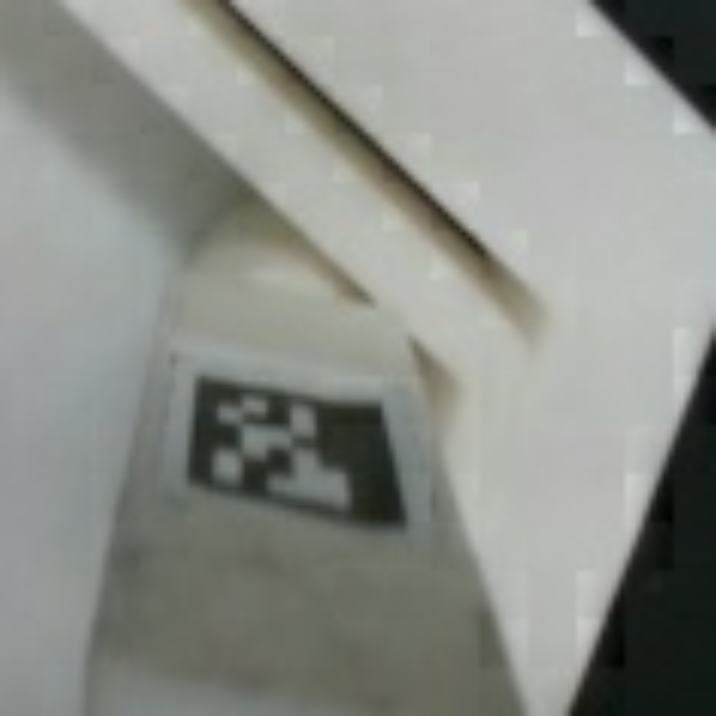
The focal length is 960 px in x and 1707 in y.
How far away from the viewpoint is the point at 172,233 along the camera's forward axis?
0.479ft

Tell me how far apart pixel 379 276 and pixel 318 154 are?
12 millimetres

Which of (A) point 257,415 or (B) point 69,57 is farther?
(B) point 69,57

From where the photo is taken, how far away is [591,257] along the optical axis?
12.6 cm

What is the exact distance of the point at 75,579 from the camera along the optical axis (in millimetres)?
153

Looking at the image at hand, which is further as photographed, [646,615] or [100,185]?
[646,615]

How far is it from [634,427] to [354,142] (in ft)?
0.137

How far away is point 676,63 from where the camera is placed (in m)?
0.153

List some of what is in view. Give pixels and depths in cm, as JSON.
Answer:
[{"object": "leg", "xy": [300, 658], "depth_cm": 6.6}]

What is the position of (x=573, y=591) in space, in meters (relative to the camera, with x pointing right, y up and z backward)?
(0.029, -0.018, -0.132)

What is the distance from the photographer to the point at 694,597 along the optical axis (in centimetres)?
16.7

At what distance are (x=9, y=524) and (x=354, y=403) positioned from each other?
75 millimetres

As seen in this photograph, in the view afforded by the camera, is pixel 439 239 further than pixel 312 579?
Yes

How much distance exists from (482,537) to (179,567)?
65 millimetres

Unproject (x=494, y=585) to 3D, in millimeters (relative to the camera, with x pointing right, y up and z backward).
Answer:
(18, -17, -131)

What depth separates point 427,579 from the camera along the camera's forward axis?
3.09 inches

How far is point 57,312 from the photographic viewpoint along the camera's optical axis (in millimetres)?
146

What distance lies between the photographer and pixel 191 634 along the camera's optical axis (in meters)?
0.066
